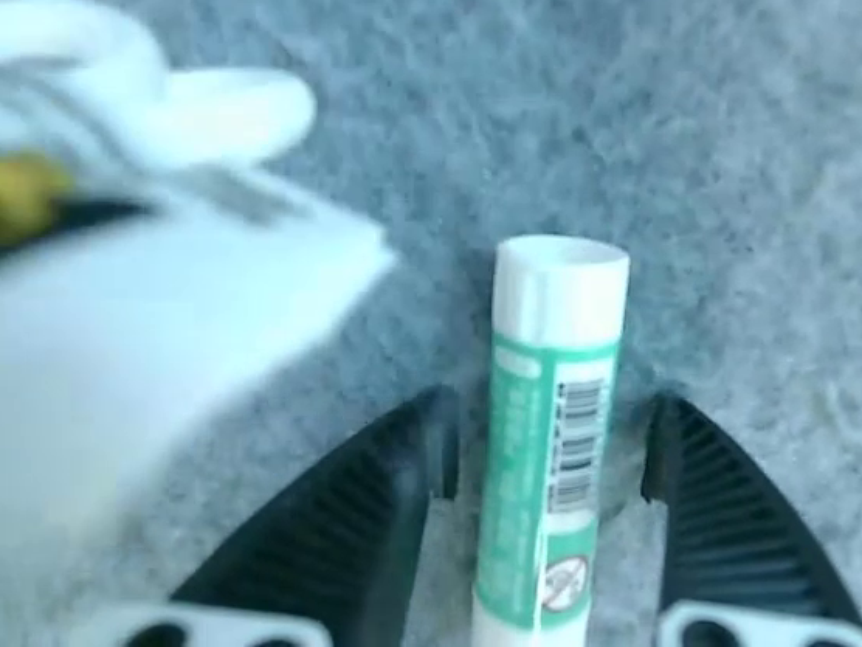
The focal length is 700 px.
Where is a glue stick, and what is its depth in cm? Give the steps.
Location: (558, 399)
Edge pixels: (488, 439), (604, 446)
Apparent span = √((604 − 488)² + (446 − 439)²) = 116 px
Actual span ≈ 1.8 cm
Depth = focal length × actual span ÷ apparent span = 700 × 1.8 ÷ 116 = 10.9 cm
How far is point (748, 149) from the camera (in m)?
0.11
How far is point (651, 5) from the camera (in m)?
0.10
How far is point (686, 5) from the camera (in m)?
0.10
